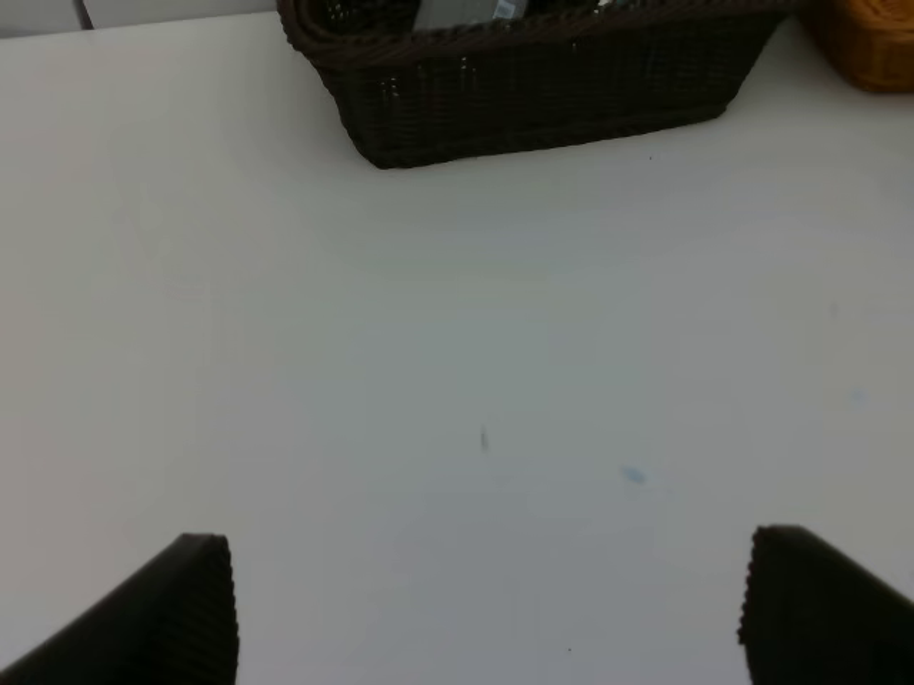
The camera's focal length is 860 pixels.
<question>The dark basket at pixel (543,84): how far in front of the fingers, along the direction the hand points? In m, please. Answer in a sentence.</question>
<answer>The approach depth from the fingertips to the dark basket at pixel (543,84) is about 0.432 m.</answer>
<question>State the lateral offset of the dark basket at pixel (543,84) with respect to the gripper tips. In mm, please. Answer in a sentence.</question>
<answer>The arm's lateral step to align the jaws with the dark basket at pixel (543,84) is 46 mm to the right.</answer>
